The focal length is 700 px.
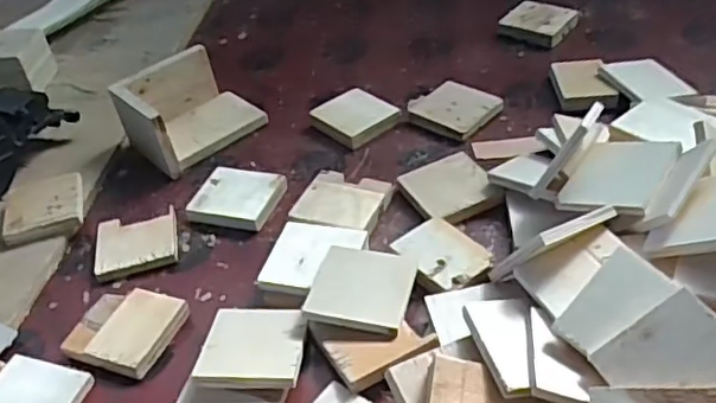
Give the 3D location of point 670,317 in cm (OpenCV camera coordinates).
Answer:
(22.7, 8.4, 51.1)

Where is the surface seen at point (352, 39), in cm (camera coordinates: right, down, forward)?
(-0.8, -24.8, 107.4)

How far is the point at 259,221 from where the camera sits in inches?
30.44

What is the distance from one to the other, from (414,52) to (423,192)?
0.33 m

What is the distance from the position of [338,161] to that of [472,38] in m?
0.33

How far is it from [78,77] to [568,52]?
73.0 centimetres

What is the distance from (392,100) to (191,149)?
267 millimetres

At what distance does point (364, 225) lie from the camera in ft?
2.42

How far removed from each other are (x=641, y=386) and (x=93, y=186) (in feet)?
2.14

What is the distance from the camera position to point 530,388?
1.695 feet

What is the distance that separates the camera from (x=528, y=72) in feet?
3.11

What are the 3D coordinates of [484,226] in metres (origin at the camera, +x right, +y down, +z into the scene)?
(0.133, 0.027, 0.738)

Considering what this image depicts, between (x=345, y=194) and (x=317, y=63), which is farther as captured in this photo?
(x=317, y=63)

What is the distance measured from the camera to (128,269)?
741 millimetres

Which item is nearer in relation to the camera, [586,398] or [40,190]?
[586,398]

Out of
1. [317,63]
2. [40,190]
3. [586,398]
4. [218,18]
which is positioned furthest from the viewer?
[218,18]

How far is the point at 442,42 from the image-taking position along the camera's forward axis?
103.7cm

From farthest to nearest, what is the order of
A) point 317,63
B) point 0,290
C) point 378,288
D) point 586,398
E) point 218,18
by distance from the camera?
point 218,18
point 317,63
point 0,290
point 378,288
point 586,398

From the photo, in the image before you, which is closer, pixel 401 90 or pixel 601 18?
pixel 401 90

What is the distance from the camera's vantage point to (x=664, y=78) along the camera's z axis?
0.87m

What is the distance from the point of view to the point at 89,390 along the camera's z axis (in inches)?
24.70

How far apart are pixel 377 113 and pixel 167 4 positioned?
585mm

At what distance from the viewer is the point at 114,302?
68.8 centimetres
